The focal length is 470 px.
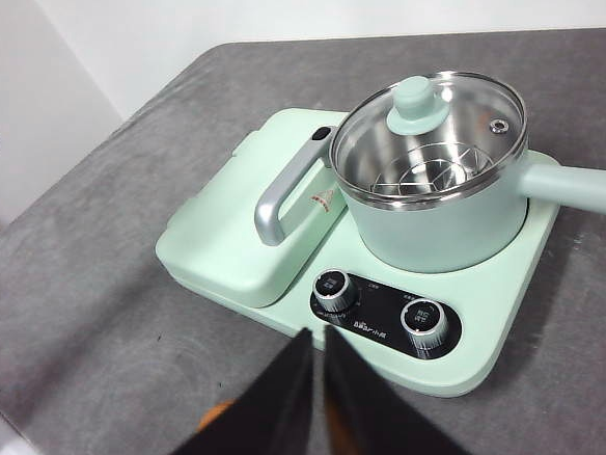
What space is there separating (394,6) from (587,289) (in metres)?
0.586

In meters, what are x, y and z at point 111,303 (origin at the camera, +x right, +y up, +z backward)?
(-0.241, -0.096, -0.598)

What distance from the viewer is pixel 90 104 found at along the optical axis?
1.575m

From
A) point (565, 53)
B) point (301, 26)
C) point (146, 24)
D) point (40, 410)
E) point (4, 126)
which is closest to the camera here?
point (40, 410)

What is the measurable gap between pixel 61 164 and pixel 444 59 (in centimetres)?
130.3

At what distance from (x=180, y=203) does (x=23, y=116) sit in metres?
1.020

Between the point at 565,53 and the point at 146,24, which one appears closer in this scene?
the point at 565,53

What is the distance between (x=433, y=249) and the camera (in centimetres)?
37.0

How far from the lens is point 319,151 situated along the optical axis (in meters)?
0.447

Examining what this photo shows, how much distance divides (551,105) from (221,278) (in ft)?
1.443

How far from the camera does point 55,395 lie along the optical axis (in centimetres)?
52.6

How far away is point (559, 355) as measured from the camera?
364 mm

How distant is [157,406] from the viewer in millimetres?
468

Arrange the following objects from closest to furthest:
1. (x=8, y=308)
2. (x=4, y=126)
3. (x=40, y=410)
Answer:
(x=40, y=410)
(x=8, y=308)
(x=4, y=126)

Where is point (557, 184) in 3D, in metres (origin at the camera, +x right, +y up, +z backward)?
(0.183, 0.031, -0.333)

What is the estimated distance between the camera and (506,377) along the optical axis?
14.45 inches

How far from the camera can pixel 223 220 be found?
1.595ft

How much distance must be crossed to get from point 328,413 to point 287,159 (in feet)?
1.382

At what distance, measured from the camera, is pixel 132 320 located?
56.4 centimetres

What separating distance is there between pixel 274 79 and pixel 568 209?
22.80 inches

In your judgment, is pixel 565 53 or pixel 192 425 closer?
pixel 192 425

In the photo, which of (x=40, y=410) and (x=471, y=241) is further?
(x=40, y=410)

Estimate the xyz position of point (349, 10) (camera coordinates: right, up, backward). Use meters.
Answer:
(0.083, 0.389, -0.844)
